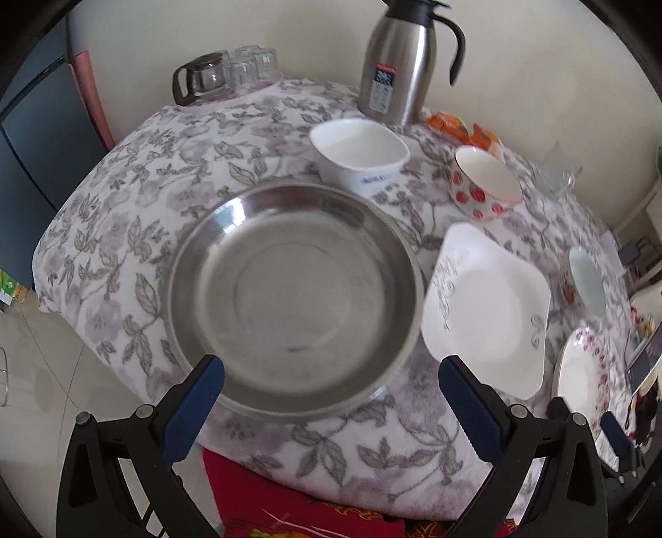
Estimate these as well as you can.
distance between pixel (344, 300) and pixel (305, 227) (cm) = 9
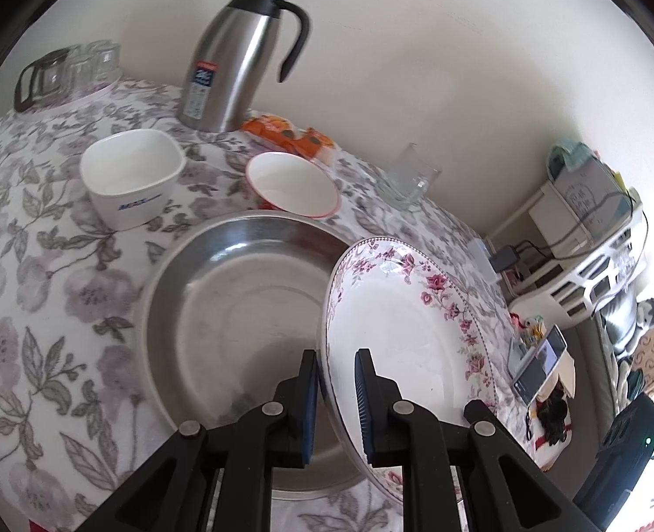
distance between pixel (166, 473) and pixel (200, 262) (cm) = 17
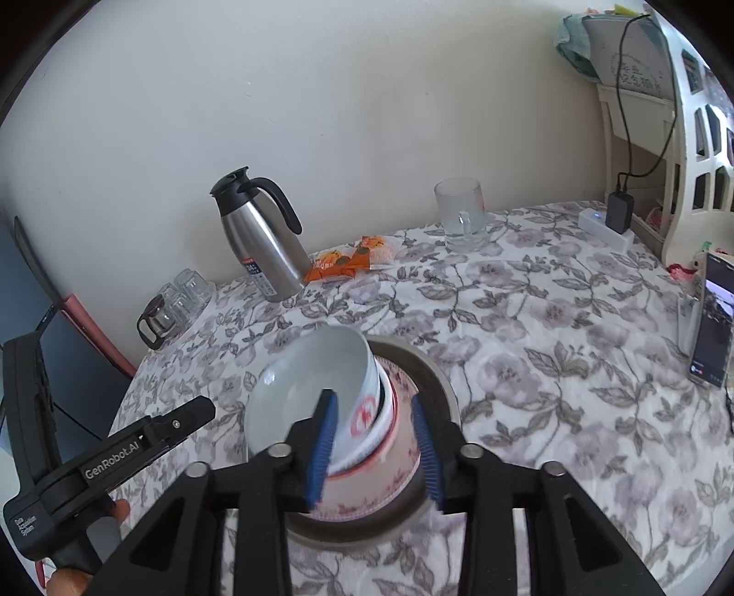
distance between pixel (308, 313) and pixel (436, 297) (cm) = 22
